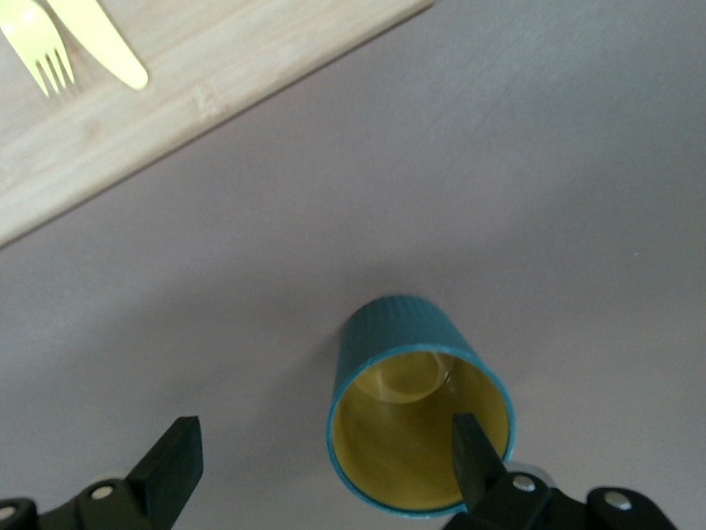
Looking at the point at column 491, row 420 and the point at column 45, row 170, what sits nearer the lens is the point at column 491, row 420.
Between the point at column 84, row 87 and the point at column 633, row 437, the nearer to the camera turns out to be the point at column 84, row 87.
The camera is separated from the point at column 541, row 487 by 10.2 centimeters.
Along the camera's viewing axis, the point at column 103, row 421 is 28.0 centimeters out.
